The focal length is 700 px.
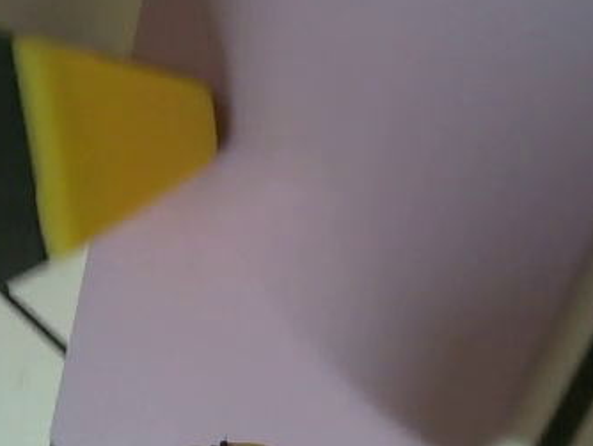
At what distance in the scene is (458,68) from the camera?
107 mm

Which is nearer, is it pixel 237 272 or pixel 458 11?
pixel 458 11

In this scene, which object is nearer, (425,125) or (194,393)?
(425,125)

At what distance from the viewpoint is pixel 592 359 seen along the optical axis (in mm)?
100

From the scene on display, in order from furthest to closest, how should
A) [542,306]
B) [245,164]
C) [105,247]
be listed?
[105,247], [245,164], [542,306]

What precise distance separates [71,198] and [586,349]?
77 millimetres

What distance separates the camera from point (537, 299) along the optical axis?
10.4 centimetres

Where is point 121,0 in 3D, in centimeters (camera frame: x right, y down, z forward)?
(-3.8, -4.8, 14.8)

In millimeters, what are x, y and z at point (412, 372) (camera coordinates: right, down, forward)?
(18, 24, 116)

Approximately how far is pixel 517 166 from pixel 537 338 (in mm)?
25

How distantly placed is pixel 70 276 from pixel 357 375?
0.081 m

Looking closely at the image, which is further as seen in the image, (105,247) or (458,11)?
(105,247)

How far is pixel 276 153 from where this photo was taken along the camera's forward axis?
12.8cm

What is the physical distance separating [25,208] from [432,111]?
0.064m

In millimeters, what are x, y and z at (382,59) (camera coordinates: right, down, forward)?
(13, -26, 114)

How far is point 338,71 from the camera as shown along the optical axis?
0.389ft

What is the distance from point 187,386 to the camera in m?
0.146

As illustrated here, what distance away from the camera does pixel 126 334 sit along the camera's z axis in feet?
0.514

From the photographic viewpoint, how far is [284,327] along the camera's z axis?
0.427 ft

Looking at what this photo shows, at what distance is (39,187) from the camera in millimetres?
105

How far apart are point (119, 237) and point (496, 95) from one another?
0.287ft

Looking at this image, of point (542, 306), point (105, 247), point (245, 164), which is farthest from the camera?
point (105, 247)

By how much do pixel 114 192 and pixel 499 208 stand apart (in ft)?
0.195
